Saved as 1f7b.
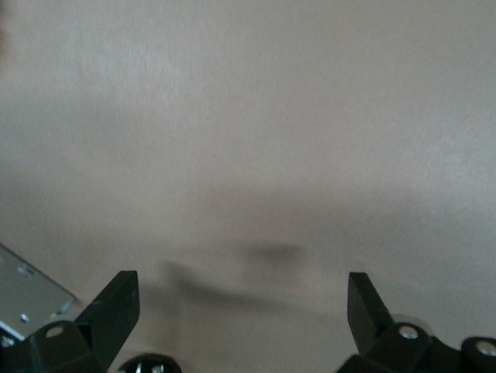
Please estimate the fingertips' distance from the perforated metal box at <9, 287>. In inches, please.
4.1 inches.

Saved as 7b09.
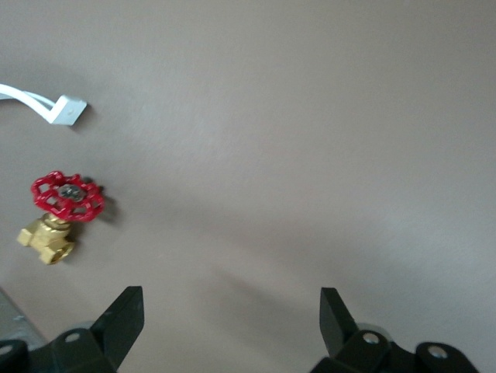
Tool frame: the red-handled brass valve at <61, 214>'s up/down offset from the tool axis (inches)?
Up by 1.6 inches.

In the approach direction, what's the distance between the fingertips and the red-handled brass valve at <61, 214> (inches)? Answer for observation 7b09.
2.3 inches.

